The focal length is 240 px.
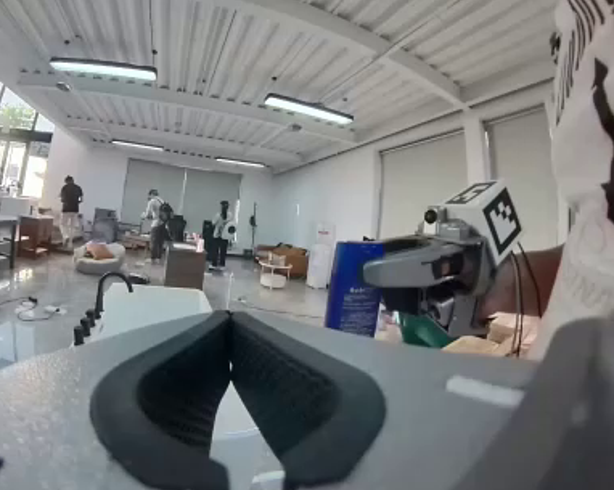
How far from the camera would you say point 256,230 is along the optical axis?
241.20 inches

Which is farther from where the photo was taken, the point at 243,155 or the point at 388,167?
the point at 243,155

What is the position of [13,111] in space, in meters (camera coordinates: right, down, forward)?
(-6.708, -2.898, 2.359)

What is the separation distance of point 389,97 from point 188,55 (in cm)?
261.0

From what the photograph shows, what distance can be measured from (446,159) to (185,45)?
3.647 meters

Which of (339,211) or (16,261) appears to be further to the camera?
(339,211)

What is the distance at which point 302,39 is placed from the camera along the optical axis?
1.831 meters

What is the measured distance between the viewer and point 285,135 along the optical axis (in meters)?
4.514

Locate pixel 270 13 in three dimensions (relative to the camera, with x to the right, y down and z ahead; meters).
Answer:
(-0.141, -1.653, 1.269)

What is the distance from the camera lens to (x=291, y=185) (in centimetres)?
629.3

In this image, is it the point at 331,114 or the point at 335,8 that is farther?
the point at 331,114

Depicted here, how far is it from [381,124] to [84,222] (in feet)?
21.658

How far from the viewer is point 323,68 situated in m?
2.315

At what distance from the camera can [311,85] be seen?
269.0 cm

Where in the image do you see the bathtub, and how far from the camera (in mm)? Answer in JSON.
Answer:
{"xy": [135, 310], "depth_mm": 1587}

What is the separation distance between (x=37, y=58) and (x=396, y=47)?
4069 mm

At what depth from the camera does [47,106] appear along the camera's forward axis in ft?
6.903

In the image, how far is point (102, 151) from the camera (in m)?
4.004
